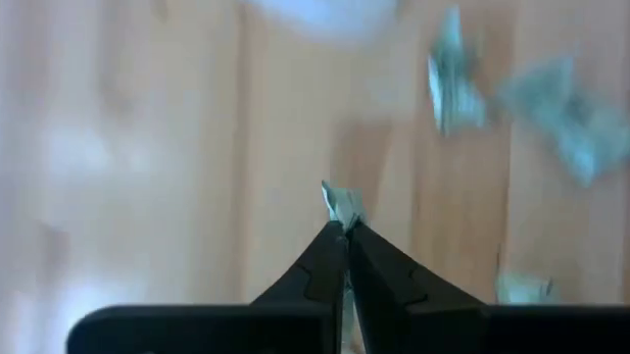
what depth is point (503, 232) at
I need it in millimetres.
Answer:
about 152 mm
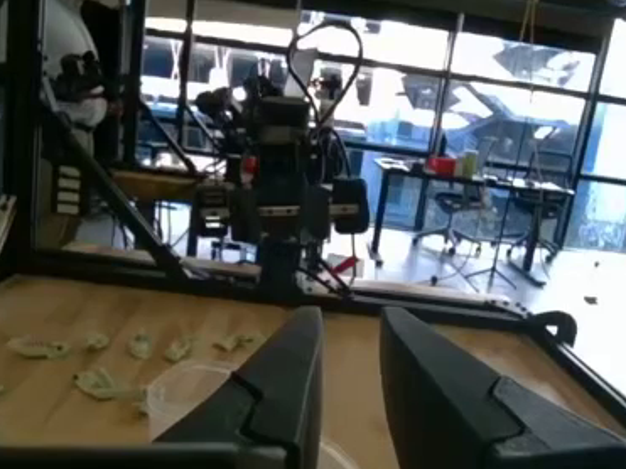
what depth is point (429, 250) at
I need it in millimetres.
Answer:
about 4676 mm
